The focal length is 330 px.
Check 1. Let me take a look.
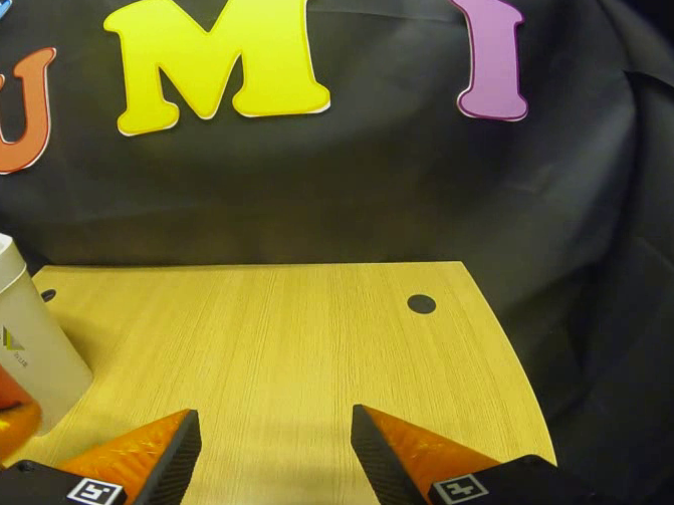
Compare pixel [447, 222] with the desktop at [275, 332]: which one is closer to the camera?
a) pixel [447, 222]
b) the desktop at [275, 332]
b
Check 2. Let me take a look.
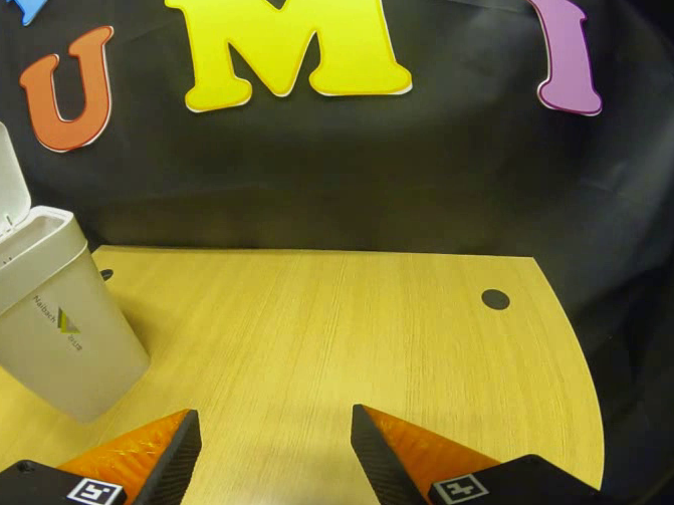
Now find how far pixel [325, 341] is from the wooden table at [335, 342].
1.5 centimeters
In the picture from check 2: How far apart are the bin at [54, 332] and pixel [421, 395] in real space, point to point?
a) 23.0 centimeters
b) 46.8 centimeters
b
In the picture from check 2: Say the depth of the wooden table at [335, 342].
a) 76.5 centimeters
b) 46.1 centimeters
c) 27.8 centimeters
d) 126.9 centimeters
b
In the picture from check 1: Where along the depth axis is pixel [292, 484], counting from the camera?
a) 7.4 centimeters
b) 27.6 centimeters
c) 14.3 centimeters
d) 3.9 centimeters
b
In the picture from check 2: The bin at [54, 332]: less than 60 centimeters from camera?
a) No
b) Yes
b
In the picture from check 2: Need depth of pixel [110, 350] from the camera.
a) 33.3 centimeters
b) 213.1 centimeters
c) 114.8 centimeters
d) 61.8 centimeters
a
